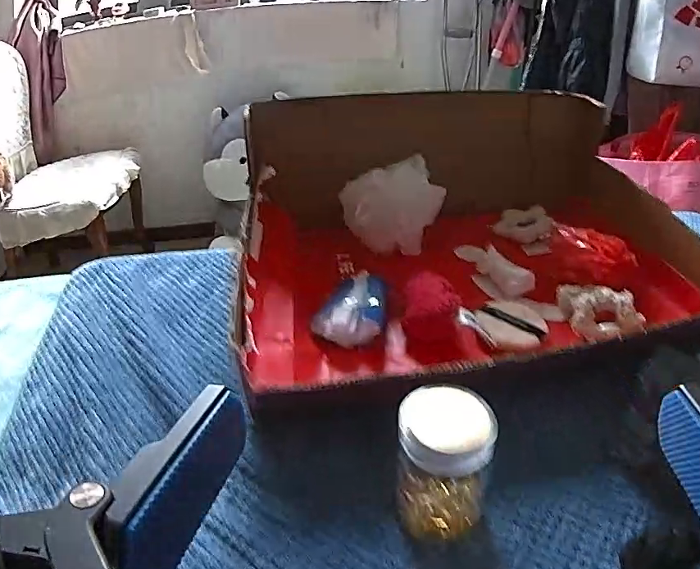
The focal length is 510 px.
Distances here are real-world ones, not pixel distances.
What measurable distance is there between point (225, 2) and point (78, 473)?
1823 millimetres

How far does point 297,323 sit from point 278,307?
18mm

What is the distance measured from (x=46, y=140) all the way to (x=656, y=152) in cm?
211.1

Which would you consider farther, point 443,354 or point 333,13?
point 333,13

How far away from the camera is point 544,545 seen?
22.1cm

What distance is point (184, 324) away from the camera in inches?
15.30

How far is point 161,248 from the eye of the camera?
2.044m

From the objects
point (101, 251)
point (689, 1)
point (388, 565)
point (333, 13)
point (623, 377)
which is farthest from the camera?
point (333, 13)

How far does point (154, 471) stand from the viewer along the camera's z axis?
0.082 meters

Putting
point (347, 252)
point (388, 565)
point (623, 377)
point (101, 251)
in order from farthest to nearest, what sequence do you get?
point (101, 251) > point (347, 252) > point (623, 377) > point (388, 565)

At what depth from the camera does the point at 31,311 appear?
16.62 inches

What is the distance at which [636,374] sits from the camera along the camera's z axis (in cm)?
31.3

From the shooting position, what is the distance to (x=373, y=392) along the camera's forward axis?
0.287 meters

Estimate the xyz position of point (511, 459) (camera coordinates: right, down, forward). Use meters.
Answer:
(0.090, 0.104, 0.270)

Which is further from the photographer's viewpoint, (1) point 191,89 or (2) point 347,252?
(1) point 191,89

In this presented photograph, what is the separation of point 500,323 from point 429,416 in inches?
6.42

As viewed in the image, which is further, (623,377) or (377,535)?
(623,377)

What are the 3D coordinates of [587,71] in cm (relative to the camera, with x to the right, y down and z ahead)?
(53.6, -49.4, 99.4)

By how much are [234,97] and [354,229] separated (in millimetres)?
1547

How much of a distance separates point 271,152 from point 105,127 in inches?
66.50

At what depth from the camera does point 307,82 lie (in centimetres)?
179.1

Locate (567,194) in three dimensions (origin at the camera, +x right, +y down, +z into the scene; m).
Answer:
(0.244, -0.101, 0.524)

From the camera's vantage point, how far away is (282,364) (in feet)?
1.049
